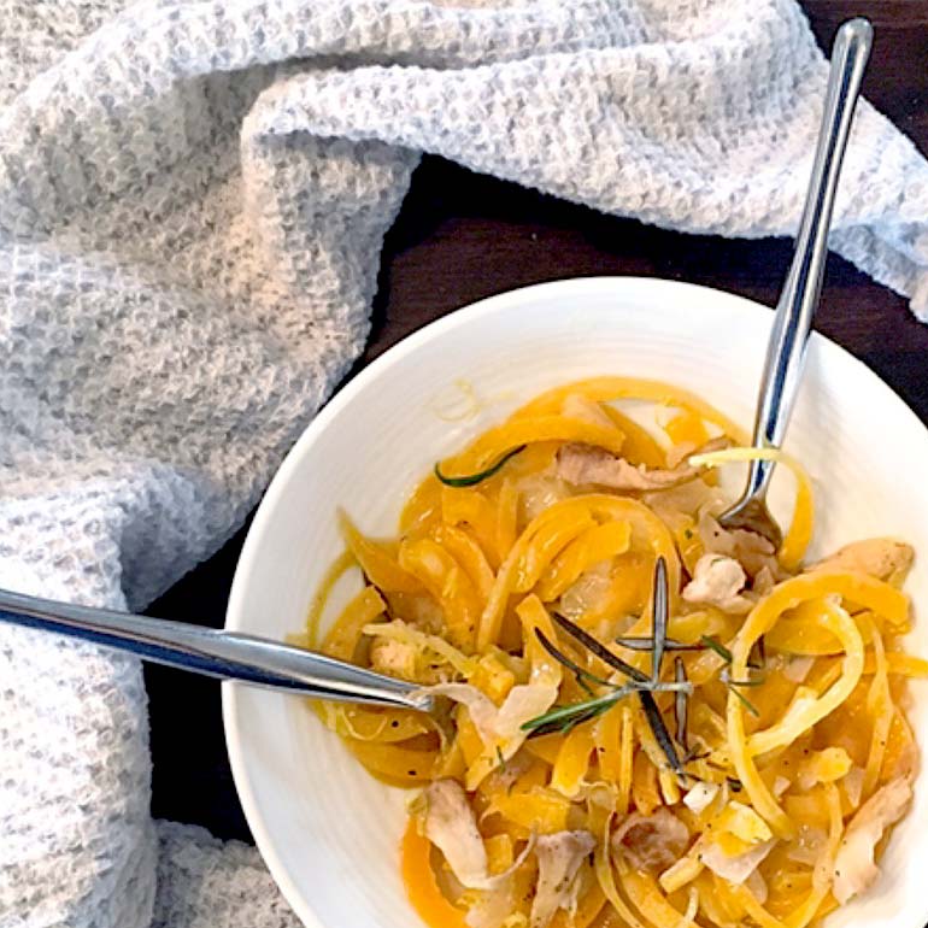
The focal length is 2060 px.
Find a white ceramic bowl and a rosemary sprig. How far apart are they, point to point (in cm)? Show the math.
White ceramic bowl: at (855, 501), depth ≈ 52.4 cm
Rosemary sprig: at (630, 671), depth ≈ 49.1 cm
Gap in the image plane ≈ 7.1 cm
Depth gap = 52.4 - 49.1 = 3.3 cm
Distance = √(gap in the image plane² + depth gap²) = √(7.1² + 3.3²) = 7.8 cm
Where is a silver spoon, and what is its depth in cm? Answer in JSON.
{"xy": [128, 635], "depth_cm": 46.2}
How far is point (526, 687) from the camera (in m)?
0.49
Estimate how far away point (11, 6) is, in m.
0.54
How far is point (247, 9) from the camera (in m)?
0.51
